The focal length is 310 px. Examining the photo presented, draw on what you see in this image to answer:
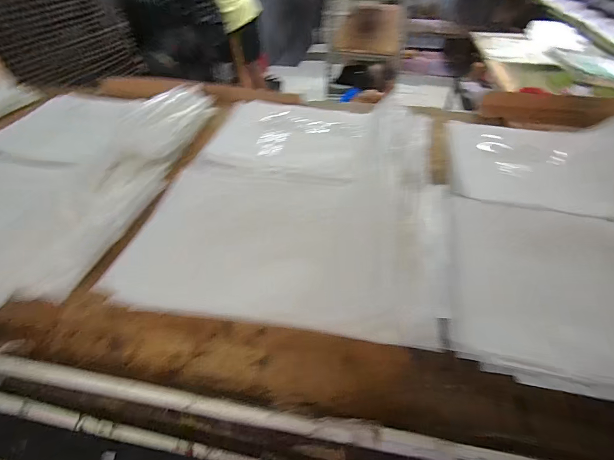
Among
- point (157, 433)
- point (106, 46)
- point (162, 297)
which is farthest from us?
point (106, 46)

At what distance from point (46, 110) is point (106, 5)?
209.6cm

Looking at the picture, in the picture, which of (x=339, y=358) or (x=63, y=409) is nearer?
(x=339, y=358)

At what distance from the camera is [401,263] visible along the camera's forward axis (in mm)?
267

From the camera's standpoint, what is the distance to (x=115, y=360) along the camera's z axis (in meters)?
0.238

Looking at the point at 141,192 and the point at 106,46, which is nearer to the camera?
the point at 141,192

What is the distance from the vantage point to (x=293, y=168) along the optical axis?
0.390 m

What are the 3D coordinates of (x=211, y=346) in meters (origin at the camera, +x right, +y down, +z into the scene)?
(-0.075, 0.092, 0.245)

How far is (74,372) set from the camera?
23.3 centimetres

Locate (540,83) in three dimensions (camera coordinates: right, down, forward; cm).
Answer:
(141.2, -88.6, 188.4)

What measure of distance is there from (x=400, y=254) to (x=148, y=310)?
0.723ft

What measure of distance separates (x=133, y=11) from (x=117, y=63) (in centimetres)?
33.5

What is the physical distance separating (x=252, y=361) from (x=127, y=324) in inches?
4.38

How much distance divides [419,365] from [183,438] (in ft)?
1.451

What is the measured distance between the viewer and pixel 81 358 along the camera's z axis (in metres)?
0.237

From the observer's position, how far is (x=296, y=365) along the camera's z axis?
232mm

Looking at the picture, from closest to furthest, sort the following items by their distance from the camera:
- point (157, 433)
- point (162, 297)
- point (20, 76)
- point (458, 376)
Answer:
point (458, 376)
point (162, 297)
point (157, 433)
point (20, 76)

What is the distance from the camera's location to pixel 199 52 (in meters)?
2.190

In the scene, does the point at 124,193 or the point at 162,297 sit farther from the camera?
the point at 124,193

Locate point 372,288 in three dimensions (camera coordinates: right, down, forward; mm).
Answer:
(55, 50, 263)

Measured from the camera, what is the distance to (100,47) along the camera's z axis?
6.320ft

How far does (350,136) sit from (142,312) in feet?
1.049

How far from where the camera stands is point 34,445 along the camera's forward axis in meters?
1.252
